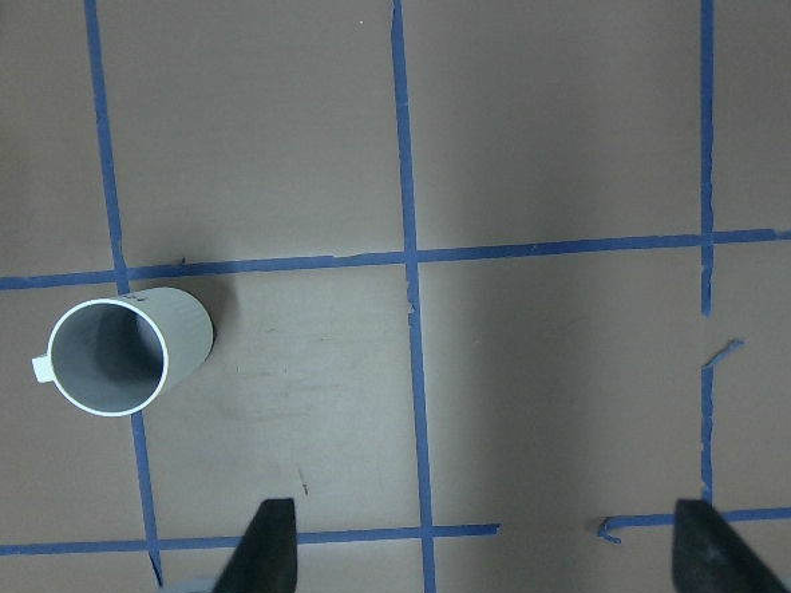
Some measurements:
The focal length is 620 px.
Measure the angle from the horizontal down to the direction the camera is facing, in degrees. 81
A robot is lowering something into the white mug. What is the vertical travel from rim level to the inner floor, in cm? 9.1
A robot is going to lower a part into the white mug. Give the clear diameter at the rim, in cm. 8.0
